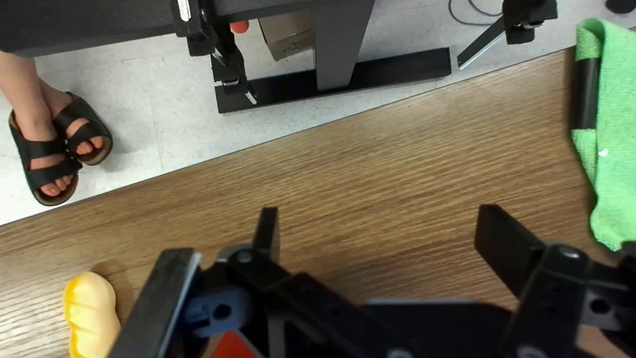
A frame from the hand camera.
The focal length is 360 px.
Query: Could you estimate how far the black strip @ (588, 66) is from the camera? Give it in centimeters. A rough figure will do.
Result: 26 centimeters
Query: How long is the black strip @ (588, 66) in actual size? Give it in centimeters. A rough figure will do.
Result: 5 centimeters
